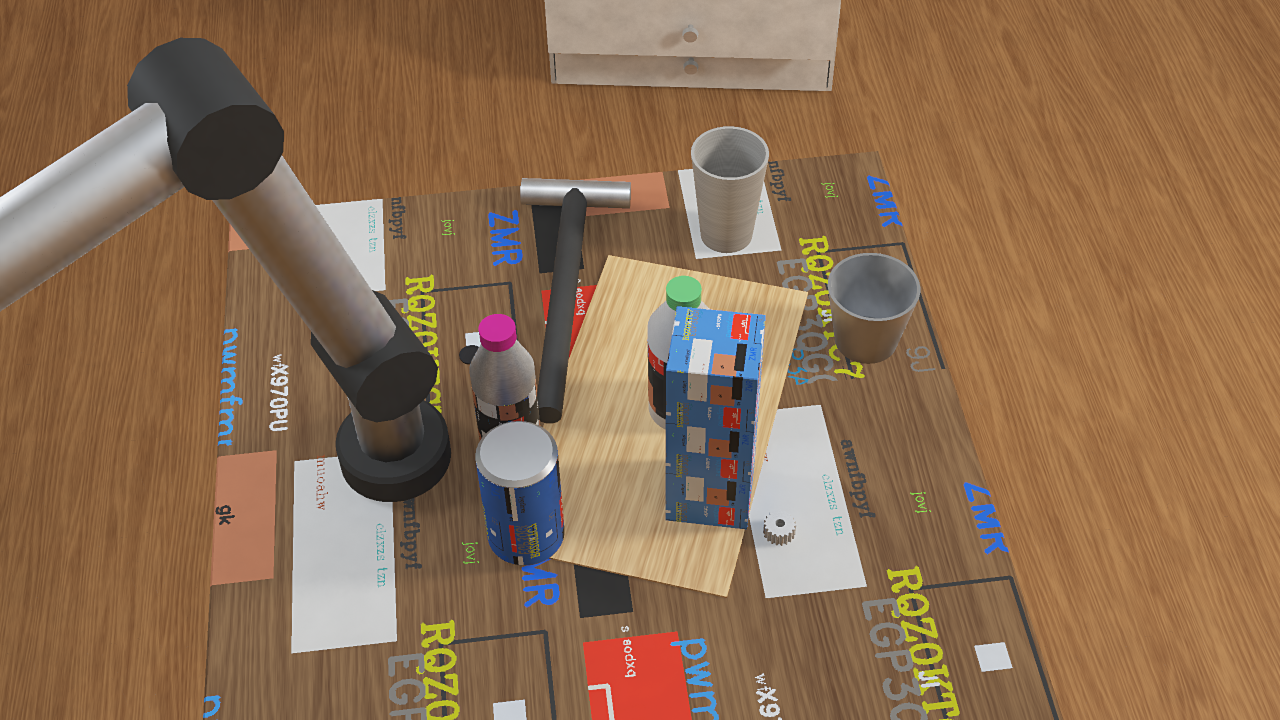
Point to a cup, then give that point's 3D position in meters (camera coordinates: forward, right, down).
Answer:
[725, 196], at (1.509, 0.081, -0.155)

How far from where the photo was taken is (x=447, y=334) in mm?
1516

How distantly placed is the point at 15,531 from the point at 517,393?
1348 mm

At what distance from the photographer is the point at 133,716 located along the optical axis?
2168mm

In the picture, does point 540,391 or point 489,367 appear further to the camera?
point 540,391

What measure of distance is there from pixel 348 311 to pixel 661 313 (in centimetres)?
27.6

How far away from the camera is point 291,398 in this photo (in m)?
1.469

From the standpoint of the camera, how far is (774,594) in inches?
52.32

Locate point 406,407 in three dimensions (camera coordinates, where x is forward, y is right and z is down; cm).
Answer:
(131.4, -19.3, 3.9)

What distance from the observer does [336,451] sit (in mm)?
1390

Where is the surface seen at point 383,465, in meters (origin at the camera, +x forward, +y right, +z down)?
(1.375, -0.221, 0.091)

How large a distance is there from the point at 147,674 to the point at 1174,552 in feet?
4.833

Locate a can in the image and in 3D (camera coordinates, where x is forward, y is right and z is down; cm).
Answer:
(521, 492), at (126.0, -9.4, 10.5)

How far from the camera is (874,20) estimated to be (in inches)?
122.34

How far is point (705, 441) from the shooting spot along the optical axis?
4.197 ft

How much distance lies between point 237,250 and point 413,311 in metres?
0.201

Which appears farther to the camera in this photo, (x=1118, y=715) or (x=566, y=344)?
(x=1118, y=715)

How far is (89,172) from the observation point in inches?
39.39

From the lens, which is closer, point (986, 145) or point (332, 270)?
point (332, 270)
